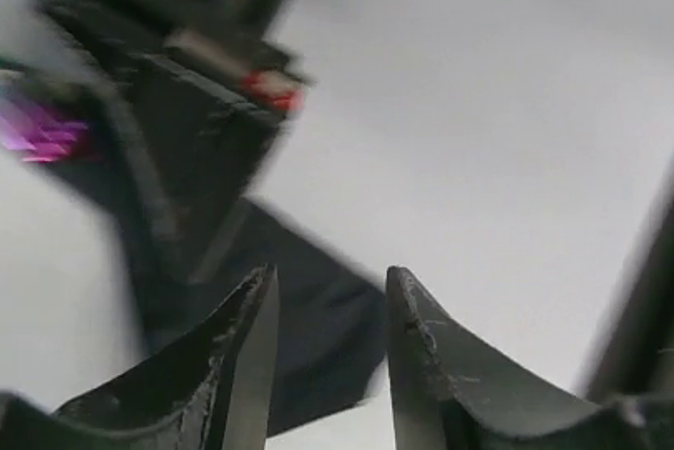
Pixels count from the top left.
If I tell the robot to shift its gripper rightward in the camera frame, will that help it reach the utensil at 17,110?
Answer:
no
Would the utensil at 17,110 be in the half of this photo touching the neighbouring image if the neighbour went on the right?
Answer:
no
